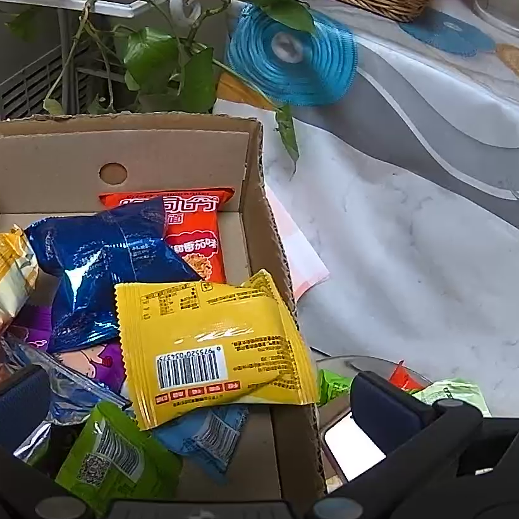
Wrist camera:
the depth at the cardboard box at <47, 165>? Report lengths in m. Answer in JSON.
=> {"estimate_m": 0.309}
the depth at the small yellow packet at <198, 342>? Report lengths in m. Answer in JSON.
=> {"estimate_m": 0.197}
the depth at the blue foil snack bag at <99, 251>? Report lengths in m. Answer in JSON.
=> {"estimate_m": 0.221}
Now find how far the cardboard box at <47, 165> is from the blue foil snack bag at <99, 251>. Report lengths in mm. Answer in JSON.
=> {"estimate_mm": 122}
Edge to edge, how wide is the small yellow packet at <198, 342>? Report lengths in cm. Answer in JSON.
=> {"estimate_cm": 7.8}
